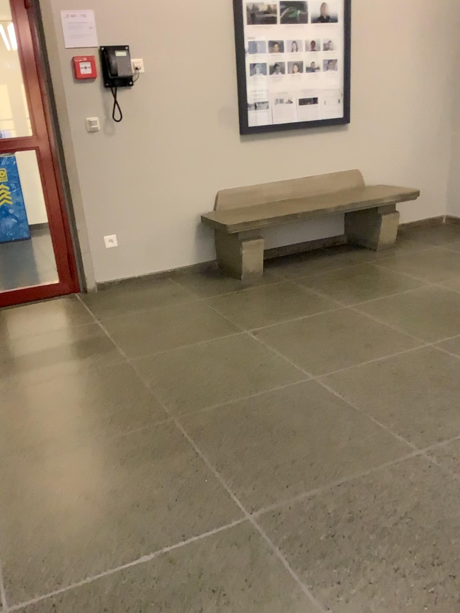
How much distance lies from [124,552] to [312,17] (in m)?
3.98

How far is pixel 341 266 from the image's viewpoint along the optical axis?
4.28 meters

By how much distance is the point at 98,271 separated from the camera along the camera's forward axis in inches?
162

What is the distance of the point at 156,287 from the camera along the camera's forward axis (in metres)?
4.09

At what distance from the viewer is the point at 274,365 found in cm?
277

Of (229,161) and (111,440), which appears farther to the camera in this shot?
(229,161)

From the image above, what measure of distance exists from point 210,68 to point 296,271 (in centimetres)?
158

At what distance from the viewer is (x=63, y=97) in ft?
12.1

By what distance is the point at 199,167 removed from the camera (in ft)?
13.9

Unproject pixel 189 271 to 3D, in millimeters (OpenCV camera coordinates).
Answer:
(-316, -269, 4384)

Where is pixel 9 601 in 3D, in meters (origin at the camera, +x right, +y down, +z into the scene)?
(-0.59, 0.79, 1.52)

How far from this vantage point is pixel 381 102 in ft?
15.6

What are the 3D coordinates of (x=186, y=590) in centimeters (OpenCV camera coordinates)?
(-12, 75, 151)

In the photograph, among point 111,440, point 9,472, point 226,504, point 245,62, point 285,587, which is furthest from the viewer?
point 245,62

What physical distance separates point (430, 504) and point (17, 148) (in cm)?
323

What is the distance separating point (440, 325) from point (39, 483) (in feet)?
7.04

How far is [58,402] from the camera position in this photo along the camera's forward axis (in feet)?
8.38

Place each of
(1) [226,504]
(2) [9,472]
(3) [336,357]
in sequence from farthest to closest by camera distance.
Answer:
(3) [336,357], (2) [9,472], (1) [226,504]

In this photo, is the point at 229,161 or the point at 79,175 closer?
the point at 79,175

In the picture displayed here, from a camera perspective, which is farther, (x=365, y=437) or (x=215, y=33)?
(x=215, y=33)

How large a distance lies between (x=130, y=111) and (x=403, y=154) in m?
2.42

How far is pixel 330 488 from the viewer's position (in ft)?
6.12

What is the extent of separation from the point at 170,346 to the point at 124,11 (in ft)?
7.40
